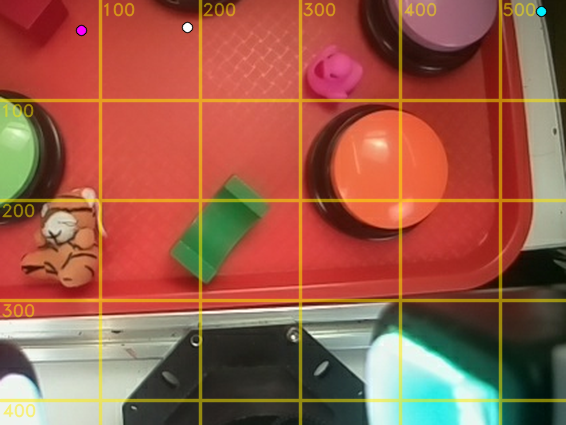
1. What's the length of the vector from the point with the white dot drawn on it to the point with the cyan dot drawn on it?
26.1 cm
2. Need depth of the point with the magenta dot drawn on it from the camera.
27.2 cm
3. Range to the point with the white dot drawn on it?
28.4 cm
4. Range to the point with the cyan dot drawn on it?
33.9 cm
